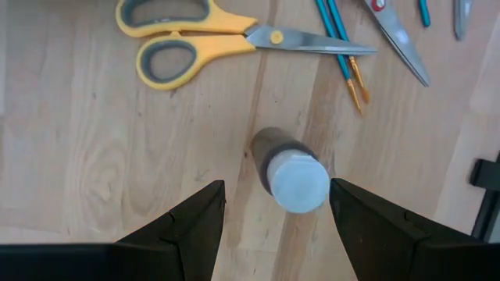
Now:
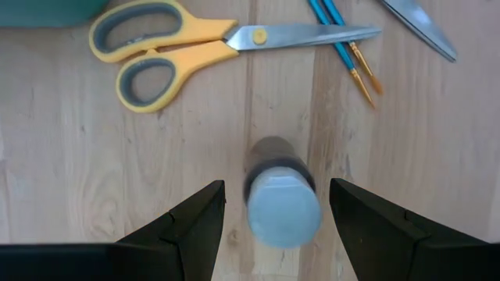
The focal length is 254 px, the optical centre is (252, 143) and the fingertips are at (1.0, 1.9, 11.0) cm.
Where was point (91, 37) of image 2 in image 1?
[118, 9]
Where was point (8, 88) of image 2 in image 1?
[19, 44]
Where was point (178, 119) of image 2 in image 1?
[190, 100]
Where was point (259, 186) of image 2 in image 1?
[284, 161]
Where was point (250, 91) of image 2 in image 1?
[259, 85]
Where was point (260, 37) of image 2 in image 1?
[277, 38]
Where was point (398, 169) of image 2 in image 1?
[372, 168]
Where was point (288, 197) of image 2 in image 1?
[306, 172]
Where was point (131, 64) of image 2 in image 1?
[155, 42]
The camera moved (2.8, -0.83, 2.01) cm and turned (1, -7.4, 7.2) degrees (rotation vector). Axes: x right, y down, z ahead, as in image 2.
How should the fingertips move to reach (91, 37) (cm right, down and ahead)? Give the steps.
Match in image 1: (118, 9)
Lens distortion: small
With the camera's turn undone = (118, 9) rotated by (-1, 7.4, -7.2) degrees = (144, 37)
Parallax in x = 144 - 91 = 53 px
Pixels from centre = 144 - 252 = -108 px
Depth = (focal length × move right - pixels from centre × move ahead) / parallax = (254 × 2.8 - (-108) × 2.01) / 53 = (711.2 - (-217.08)) / 53 = 928.28 / 53 = 17.5 cm
Right of the camera ≈ -11.3 cm
Down from the camera ≈ -7.4 cm
Offset = (right, down, depth) - fingertips = (-11.3, -7.4, 17.5) - (1.0, 1.9, 11.0) = (-12.3, -9.3, 6.5) cm
Between the fingers? no
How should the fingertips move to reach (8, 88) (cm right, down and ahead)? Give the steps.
Match in image 1: (19, 44)
Lens distortion: small
With the camera's turn undone = (19, 44) rotated by (-1, 7.4, -7.2) degrees = (65, 84)
Parallax in x = 65 - 8 = 57 px
Pixels from centre = 65 - 252 = -187 px
Depth = (focal length × move right - pixels from centre × move ahead) / parallax = (254 × 2.8 - (-187) × 2.01) / 57 = (711.2 - (-375.87)) / 57 = 1087.07 / 57 = 19.1 cm
Right of the camera ≈ -18.5 cm
Down from the camera ≈ -4.2 cm
Offset = (right, down, depth) - fingertips = (-18.5, -4.2, 19.1) - (1.0, 1.9, 11.0) = (-19.5, -6.1, 8.1) cm
Between the fingers? no
